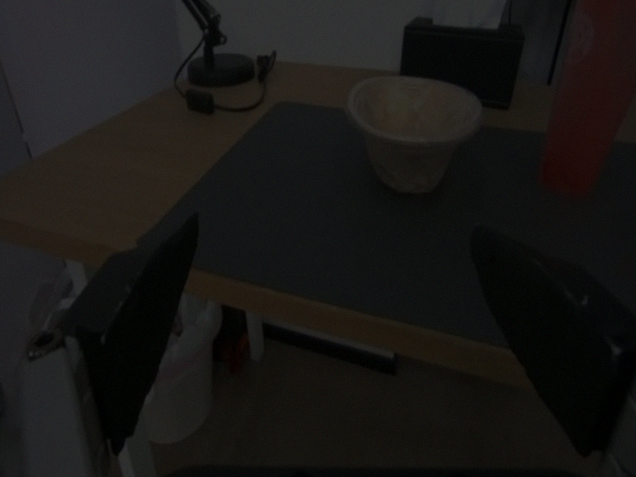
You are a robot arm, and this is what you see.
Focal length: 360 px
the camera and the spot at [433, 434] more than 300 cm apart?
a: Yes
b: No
b: No
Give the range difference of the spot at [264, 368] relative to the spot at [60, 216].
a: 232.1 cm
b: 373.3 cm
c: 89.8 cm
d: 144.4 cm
c: 89.8 cm
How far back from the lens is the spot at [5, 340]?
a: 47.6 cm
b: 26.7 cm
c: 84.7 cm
c: 84.7 cm
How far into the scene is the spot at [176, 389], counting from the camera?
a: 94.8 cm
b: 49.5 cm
a: 94.8 cm
